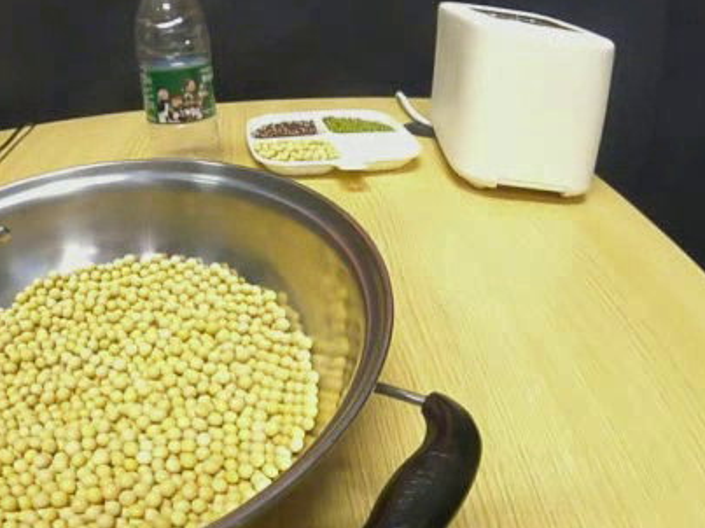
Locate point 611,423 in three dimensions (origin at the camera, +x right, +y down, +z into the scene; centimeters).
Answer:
(12.4, 7.8, 23.1)

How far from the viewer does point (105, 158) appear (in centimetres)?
52.1

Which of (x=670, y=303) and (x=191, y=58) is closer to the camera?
(x=670, y=303)

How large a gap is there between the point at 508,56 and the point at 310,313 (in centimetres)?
27.8

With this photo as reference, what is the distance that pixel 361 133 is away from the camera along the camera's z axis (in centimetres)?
51.8

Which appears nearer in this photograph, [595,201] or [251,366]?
[251,366]

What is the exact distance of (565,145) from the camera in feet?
1.35

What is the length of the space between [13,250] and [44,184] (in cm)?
4.6

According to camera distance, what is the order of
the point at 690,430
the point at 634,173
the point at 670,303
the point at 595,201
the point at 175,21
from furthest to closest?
1. the point at 634,173
2. the point at 595,201
3. the point at 175,21
4. the point at 670,303
5. the point at 690,430

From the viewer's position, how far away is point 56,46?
63.0 cm

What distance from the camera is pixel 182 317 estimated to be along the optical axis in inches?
9.95

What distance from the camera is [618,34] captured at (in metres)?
0.71

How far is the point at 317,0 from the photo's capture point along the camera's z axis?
26.58 inches

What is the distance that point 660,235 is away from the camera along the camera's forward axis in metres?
0.41

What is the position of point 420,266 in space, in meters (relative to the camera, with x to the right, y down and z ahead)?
(0.042, 0.001, 0.342)

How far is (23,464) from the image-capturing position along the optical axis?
0.17 m

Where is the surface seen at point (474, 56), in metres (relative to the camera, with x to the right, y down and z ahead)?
(0.099, -0.179, 0.394)

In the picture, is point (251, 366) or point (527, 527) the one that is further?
point (251, 366)

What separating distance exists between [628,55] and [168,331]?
2.668 ft

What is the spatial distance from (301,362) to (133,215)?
0.14 metres

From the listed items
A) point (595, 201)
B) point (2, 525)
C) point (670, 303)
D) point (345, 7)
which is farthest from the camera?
point (345, 7)

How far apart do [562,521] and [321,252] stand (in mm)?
161

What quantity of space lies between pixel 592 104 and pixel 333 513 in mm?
375
